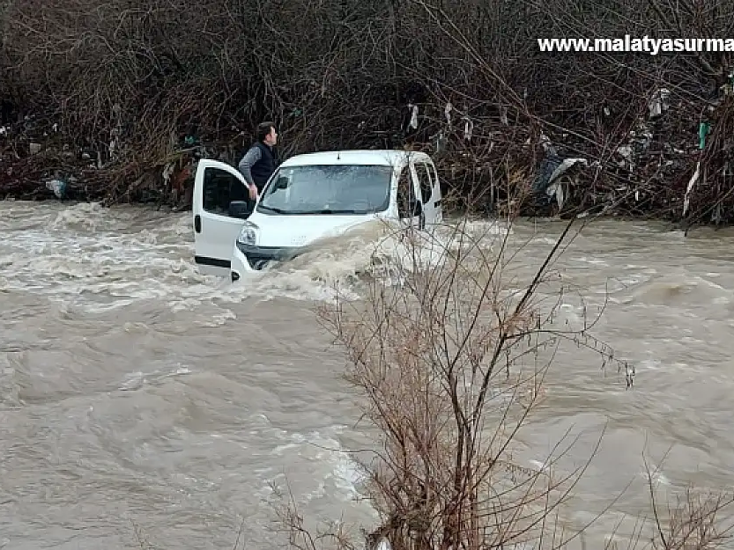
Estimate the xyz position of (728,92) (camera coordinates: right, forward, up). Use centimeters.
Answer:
(473, 1234, 239)

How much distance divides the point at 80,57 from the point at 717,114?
11.8 m

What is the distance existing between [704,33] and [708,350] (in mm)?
6706

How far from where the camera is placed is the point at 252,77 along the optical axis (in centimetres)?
1732

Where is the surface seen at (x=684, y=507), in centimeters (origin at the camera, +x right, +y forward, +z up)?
(150, 446, -110)

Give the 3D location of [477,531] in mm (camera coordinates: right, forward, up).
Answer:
(377, 3202, -879)

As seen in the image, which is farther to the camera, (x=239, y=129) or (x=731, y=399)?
(x=239, y=129)

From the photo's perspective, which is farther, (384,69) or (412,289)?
(384,69)

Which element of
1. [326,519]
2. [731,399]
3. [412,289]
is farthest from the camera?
[731,399]

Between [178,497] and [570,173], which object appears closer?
[178,497]

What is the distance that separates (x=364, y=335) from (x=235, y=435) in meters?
2.45

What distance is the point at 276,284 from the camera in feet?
28.1

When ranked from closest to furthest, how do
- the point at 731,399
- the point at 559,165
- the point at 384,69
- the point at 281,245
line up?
the point at 731,399 < the point at 281,245 < the point at 559,165 < the point at 384,69

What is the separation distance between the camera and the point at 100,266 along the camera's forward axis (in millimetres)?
11399

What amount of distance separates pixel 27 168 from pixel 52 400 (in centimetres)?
1280

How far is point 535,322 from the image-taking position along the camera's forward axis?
3566 mm

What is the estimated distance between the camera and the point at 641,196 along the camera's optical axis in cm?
1346

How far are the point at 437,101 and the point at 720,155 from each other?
5.12 meters

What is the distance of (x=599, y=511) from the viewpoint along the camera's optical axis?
477cm

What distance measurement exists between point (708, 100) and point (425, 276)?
10.4 meters

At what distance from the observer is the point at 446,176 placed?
14.0 m

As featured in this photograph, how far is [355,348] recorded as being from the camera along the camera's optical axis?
11.7ft

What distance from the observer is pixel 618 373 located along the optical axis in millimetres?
6910
